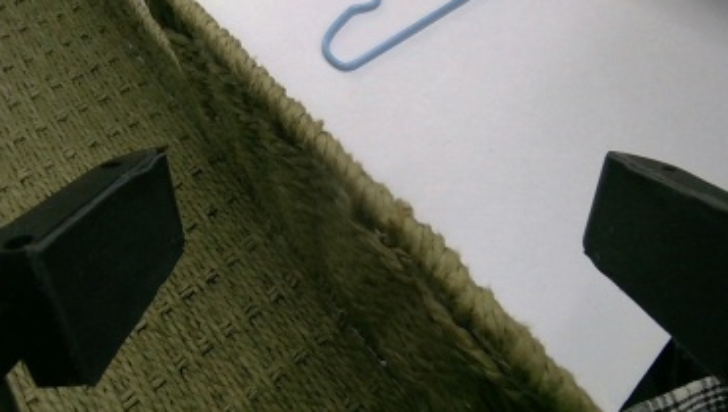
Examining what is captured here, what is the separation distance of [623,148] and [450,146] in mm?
108

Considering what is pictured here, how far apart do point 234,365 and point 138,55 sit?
19.0cm

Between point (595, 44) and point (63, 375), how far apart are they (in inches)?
13.76

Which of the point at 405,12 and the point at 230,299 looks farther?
the point at 405,12

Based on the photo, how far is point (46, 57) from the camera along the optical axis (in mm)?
241

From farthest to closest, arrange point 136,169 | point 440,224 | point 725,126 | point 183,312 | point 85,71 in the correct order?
point 725,126
point 85,71
point 440,224
point 183,312
point 136,169

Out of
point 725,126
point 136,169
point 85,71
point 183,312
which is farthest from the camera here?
point 725,126

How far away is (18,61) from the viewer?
0.24m

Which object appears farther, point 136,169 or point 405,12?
point 405,12

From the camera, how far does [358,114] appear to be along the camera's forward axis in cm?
24.6

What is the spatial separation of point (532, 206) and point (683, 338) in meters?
0.16

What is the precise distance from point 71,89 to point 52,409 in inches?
6.55

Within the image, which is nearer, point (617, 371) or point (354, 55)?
point (617, 371)

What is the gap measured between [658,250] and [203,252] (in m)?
0.17

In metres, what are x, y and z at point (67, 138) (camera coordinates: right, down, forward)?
(-0.154, -0.035, 0.216)

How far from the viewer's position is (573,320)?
0.20 m

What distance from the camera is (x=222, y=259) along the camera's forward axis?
193 millimetres

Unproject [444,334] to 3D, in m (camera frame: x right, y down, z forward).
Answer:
(0.016, 0.025, 0.083)

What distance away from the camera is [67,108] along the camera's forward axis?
225 millimetres

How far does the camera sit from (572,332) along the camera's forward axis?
7.69 inches

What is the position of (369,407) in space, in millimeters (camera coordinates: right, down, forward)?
(2, 80, 169)

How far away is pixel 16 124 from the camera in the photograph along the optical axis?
0.22 meters

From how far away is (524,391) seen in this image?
0.07 m
